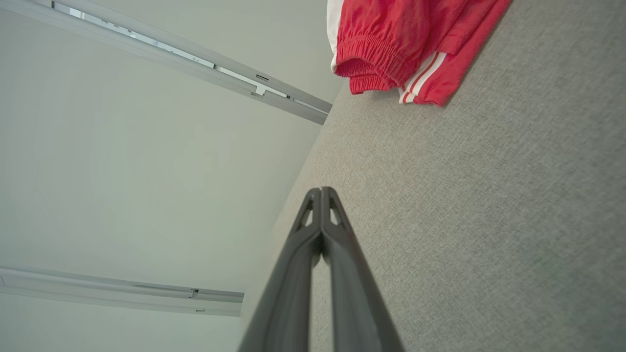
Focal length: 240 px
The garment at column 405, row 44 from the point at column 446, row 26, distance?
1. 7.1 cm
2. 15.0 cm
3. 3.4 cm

3.

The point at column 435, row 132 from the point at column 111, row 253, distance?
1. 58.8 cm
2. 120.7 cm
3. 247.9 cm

2.

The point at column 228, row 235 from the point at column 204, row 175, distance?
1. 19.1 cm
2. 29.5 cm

2.

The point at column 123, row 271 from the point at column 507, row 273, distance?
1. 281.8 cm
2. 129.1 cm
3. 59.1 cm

2.

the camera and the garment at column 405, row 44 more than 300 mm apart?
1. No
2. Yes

1.

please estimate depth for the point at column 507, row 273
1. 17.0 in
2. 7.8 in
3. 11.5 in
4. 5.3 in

4.

